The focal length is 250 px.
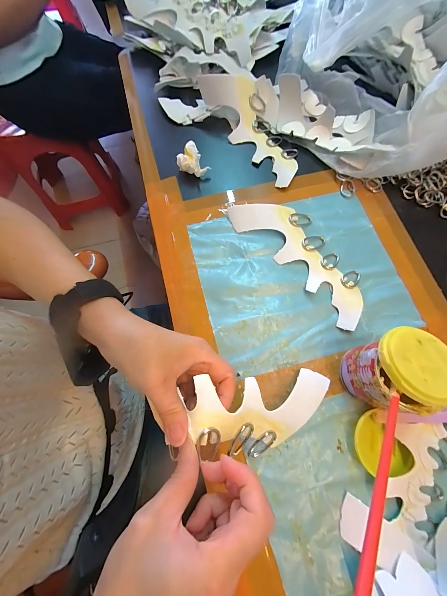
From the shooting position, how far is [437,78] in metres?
0.284

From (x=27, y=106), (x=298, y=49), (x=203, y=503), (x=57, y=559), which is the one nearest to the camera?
(x=203, y=503)

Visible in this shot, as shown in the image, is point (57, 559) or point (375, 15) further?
point (375, 15)

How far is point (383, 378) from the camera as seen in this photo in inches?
8.31

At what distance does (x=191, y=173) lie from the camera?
365 mm

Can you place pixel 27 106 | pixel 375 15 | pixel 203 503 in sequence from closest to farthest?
pixel 203 503 < pixel 375 15 < pixel 27 106

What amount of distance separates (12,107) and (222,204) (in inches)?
31.14

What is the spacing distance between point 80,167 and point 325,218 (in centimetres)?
130.0

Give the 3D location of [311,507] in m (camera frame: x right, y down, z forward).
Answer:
(0.085, 0.202, 0.239)

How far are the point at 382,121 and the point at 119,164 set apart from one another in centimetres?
132.3

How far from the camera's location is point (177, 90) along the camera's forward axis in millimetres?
424

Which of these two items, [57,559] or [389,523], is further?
[57,559]

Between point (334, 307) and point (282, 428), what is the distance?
0.151 meters

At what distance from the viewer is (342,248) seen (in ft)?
1.084

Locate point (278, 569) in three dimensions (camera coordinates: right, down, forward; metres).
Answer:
(0.050, 0.244, 0.223)

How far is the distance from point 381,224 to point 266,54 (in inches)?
14.82

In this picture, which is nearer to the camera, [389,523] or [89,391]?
[389,523]

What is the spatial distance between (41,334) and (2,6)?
0.633 m

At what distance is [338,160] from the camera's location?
0.361 metres

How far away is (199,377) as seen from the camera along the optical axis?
20.8 centimetres

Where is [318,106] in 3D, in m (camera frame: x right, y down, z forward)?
(0.151, -0.306, 0.394)

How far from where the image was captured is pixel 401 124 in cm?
32.1

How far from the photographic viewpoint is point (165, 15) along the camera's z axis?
40.7cm
